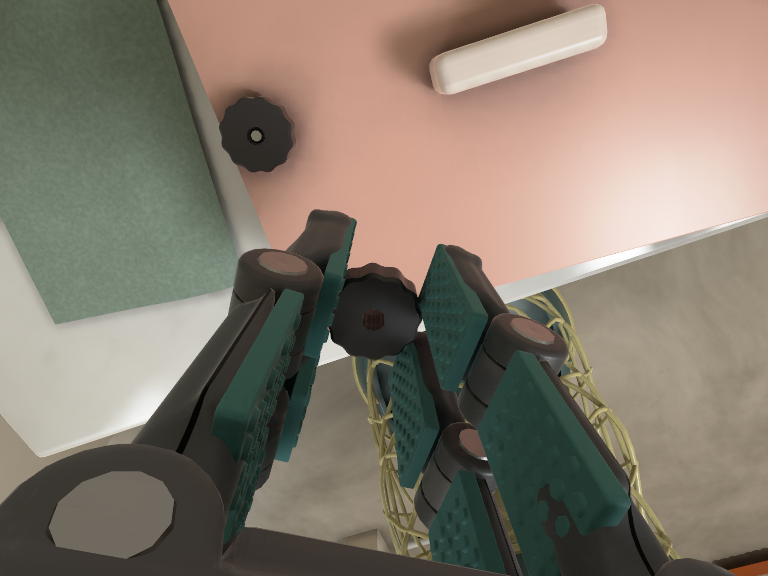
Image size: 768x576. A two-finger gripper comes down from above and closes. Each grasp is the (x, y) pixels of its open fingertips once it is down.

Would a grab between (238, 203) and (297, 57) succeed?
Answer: Yes

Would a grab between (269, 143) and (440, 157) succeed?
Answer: No

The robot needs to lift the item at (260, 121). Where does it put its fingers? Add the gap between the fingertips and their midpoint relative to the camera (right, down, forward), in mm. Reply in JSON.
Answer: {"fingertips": [[231, 68], [289, 190]], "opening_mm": 51, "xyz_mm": [-50, -64, 191]}

